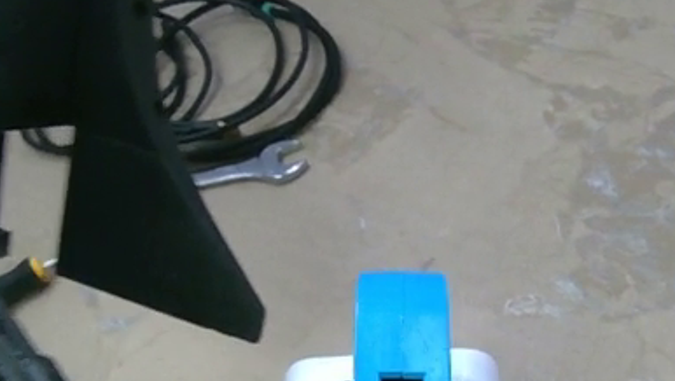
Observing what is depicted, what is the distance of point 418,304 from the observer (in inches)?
5.11

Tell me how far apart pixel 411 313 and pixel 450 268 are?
0.938ft

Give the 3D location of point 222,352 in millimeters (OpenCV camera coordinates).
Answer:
(-62, 90, 422)

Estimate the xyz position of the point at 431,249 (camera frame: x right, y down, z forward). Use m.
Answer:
(0.053, 0.033, 0.422)

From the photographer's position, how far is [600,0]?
514 mm

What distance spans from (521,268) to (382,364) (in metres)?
0.288

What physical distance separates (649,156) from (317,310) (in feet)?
0.675

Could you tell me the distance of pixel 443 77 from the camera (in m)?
0.511

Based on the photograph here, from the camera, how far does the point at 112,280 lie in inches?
10.09

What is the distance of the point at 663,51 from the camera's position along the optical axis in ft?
1.526

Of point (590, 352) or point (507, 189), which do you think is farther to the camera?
point (507, 189)

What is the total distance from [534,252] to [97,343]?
0.848 feet

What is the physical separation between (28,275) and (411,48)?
29.2cm

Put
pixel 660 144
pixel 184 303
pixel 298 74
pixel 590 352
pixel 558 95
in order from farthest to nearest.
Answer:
pixel 298 74 → pixel 558 95 → pixel 660 144 → pixel 590 352 → pixel 184 303

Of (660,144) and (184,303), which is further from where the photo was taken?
(660,144)

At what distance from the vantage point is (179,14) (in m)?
0.654

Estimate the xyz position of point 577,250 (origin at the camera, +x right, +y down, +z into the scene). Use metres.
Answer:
(0.128, 0.032, 0.392)

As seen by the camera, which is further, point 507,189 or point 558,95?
point 558,95

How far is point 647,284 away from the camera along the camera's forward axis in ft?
1.200

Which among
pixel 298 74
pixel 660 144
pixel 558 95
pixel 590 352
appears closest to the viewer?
pixel 590 352

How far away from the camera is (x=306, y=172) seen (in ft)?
1.614

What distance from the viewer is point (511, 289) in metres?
0.390

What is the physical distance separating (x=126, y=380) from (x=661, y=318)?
28.9 centimetres
